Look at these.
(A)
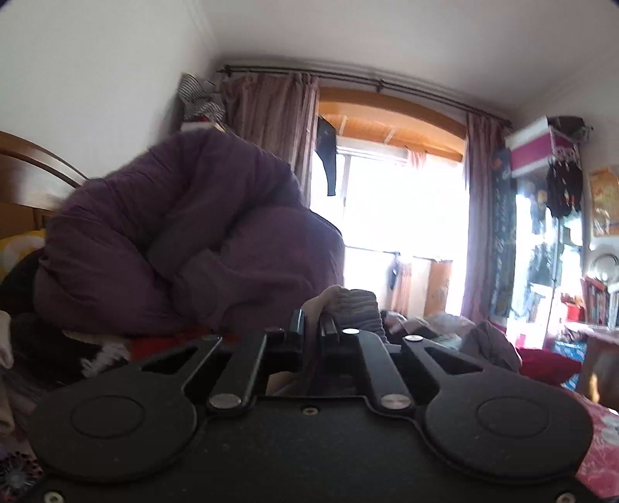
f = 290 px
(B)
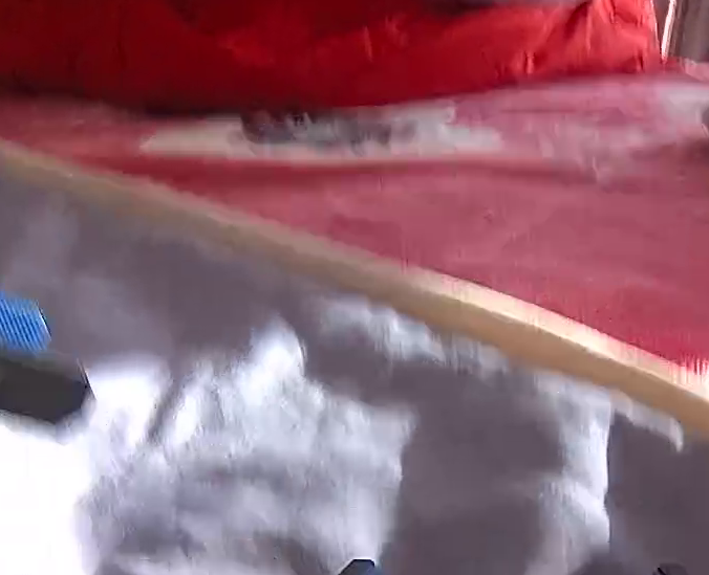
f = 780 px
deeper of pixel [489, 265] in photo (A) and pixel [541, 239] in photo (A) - pixel [489, 265] in photo (A)
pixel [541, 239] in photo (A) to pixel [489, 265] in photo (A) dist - 0.57 m
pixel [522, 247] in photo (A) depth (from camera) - 1.79 m
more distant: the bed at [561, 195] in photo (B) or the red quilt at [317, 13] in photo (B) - the red quilt
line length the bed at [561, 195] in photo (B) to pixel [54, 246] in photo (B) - 0.26 m
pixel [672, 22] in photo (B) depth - 1.88 m
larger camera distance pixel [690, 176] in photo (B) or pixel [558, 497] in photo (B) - pixel [690, 176] in photo (B)
